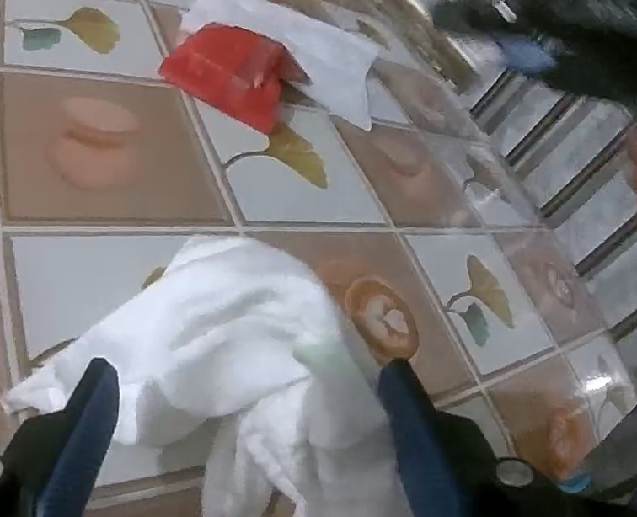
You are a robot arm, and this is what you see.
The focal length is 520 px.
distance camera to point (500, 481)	7.7 centimetres.
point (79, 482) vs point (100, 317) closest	Point (79, 482).
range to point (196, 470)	14.4 centimetres.
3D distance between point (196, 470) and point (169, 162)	13.4 centimetres.
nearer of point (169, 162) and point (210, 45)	Point (169, 162).
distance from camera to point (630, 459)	95.0 centimetres.
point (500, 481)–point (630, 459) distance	118.3 centimetres.
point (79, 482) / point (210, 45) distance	24.0 centimetres.
